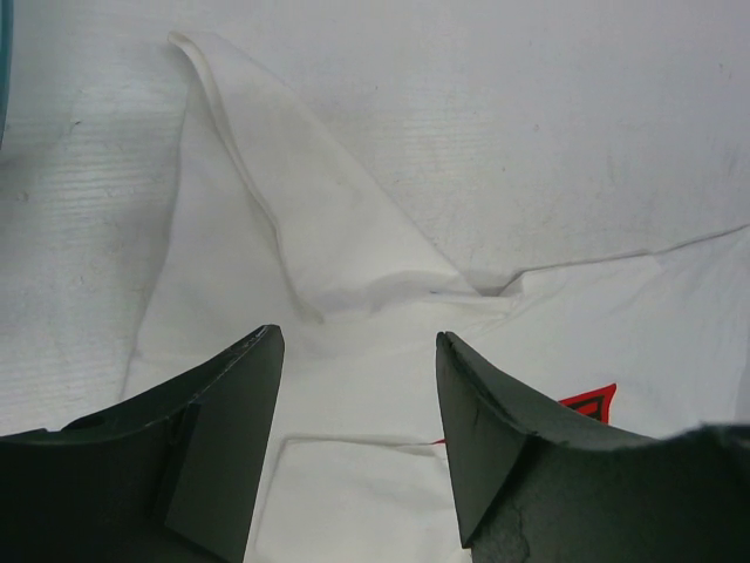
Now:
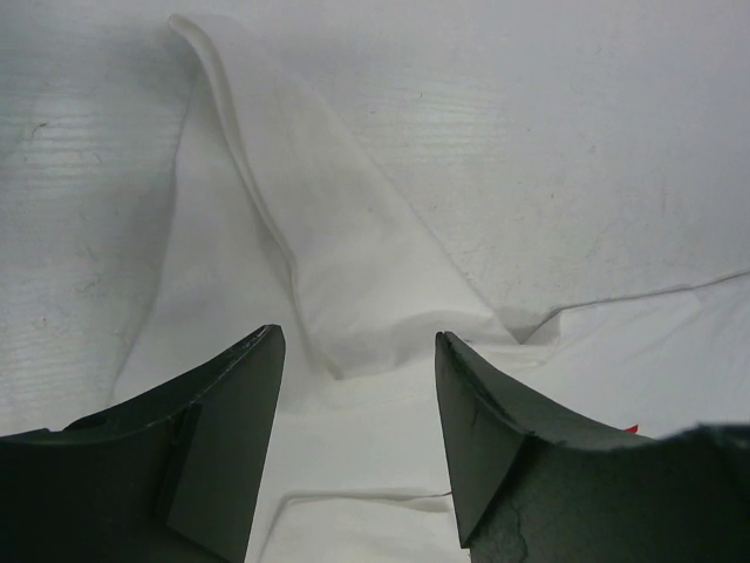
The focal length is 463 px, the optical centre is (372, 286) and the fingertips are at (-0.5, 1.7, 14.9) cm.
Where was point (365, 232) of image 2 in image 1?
[337, 205]
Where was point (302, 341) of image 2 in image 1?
[290, 294]
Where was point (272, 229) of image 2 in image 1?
[259, 200]
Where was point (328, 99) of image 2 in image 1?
[301, 94]
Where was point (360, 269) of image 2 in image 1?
[335, 234]
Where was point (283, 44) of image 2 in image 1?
[261, 53]
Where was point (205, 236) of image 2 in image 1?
[205, 207]
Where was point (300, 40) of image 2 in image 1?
[276, 48]
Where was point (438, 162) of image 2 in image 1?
[396, 142]
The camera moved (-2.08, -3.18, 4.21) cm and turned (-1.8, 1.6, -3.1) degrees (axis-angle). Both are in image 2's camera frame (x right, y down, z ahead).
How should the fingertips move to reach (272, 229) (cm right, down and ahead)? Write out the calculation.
Same point in image 1: (259, 200)
Lens distortion: small
Corrected for the turn = (259, 200) rotated by (1.8, -1.6, 3.1) degrees = (250, 178)
Shift in y = 178 - 229 = -51 px
Pixels from centre = 178 - 286 = -108 px
Depth = (focal length * move down - pixels from centre * move ahead) / shift = (463 * (-3.18) - (-108) * 4.21) / (-51) = (-1472.34 - (-454.68)) / (-51) = -1017.66 / (-51) = 20.0 cm
Right of the camera = (x - centre x) * depth / focal length = (272 - 372) * 20.0 / 463 = -4.3 cm
Down from the camera = (y - centre y) * depth / focal length = (229 - 286) * 20.0 / 463 = -2.5 cm
Offset = (right, down, depth) - fingertips = (-4.3, -2.5, 20.0) - (-0.5, 1.7, 14.9) = (-3.8, -4.2, 5.1) cm
Between the fingers? no
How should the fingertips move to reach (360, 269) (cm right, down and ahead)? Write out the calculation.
Same point in image 1: (335, 234)
Lens distortion: small
Corrected for the turn = (335, 234) rotated by (1.8, -1.6, 3.1) degrees = (325, 217)
Shift in y = 217 - 269 = -52 px
Pixels from centre = 217 - 286 = -69 px
Depth = (focal length * move down - pixels from centre * move ahead) / shift = (463 * (-3.18) - (-69) * 4.21) / (-52) = (-1472.34 - (-290.49)) / (-52) = -1181.85 / (-52) = 22.7 cm
Right of the camera = (x - centre x) * depth / focal length = (360 - 372) * 22.7 / 463 = -0.6 cm
Down from the camera = (y - centre y) * depth / focal length = (269 - 286) * 22.7 / 463 = -0.8 cm
Offset = (right, down, depth) - fingertips = (-0.6, -0.8, 22.7) - (-0.5, 1.7, 14.9) = (-0.1, -2.5, 7.8) cm
Between the fingers? no
